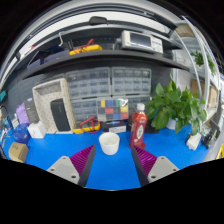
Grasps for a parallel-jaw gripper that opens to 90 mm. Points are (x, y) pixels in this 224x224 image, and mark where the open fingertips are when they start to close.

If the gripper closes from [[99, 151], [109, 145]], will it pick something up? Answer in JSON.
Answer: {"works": true}

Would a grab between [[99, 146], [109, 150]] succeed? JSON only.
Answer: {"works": false, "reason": "finger_hits_object"}

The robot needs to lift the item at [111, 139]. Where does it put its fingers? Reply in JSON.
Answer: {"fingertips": [[99, 146], [119, 147]]}

